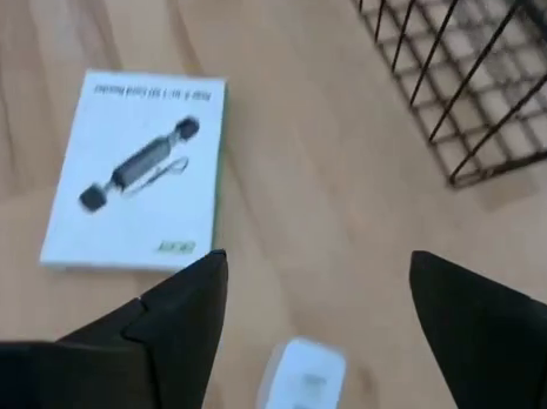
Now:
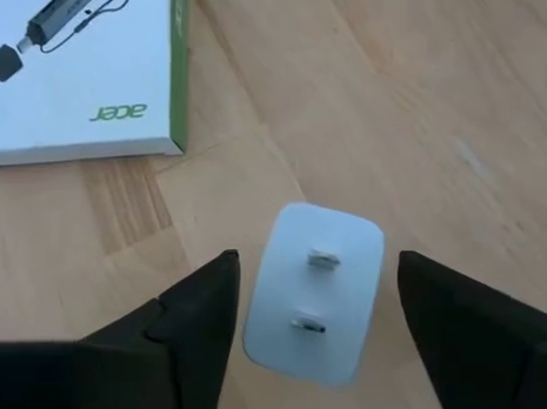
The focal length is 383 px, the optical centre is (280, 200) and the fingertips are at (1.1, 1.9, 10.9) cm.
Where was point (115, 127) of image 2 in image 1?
[173, 257]
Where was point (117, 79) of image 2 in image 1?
[175, 222]
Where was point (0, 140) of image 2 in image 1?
[86, 255]
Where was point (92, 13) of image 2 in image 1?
[161, 170]
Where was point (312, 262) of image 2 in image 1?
[305, 383]
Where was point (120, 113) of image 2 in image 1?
[176, 247]
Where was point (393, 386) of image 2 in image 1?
out of view
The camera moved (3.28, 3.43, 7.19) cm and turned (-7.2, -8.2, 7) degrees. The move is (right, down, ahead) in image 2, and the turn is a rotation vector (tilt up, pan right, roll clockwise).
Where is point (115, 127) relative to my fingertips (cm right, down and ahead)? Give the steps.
Same point in image 1: (173, 257)
Lens distortion: small
With the camera's turn undone = (173, 257) rotated by (7.2, 8.2, -7) degrees = (236, 216)
Shift in x = 236 - 115 = 121 px
Pixels from centre = 236 - 280 = -44 px
Depth = (focal length * move right - pixels from centre * move ahead) / shift = (383 * 3.28 - (-44) * 7.19) / 121 = (1256.24 - (-316.36)) / 121 = 1572.6 / 121 = 13.0 cm
Right of the camera = (x - centre x) * depth / focal length = (115 - 280) * 13.0 / 383 = -5.6 cm
Down from the camera = (y - centre y) * depth / focal length = (127 - 200) * 13.0 / 383 = -2.5 cm
From the fingertips = (right, down, depth) - fingertips = (-5.6, -2.5, 13.0) - (1.1, 1.9, 10.9) = (-6.7, -4.4, 2.1) cm
Between the fingers? no
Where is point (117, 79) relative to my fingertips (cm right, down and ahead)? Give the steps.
Same point in image 1: (175, 222)
Lens distortion: small
With the camera's turn undone = (175, 222) rotated by (7.2, 8.2, -7) degrees = (233, 183)
Shift in x = 233 - 117 = 116 px
Pixels from centre = 233 - 280 = -47 px
Depth = (focal length * move right - pixels from centre * move ahead) / shift = (383 * 3.28 - (-47) * 7.19) / 116 = (1256.24 - (-337.93)) / 116 = 1594.17 / 116 = 13.7 cm
Right of the camera = (x - centre x) * depth / focal length = (117 - 280) * 13.7 / 383 = -5.8 cm
Down from the camera = (y - centre y) * depth / focal length = (79 - 200) * 13.7 / 383 = -4.3 cm
From the fingertips = (right, down, depth) - fingertips = (-5.8, -4.3, 13.7) - (1.1, 1.9, 10.9) = (-6.9, -6.2, 2.8) cm
Between the fingers? no
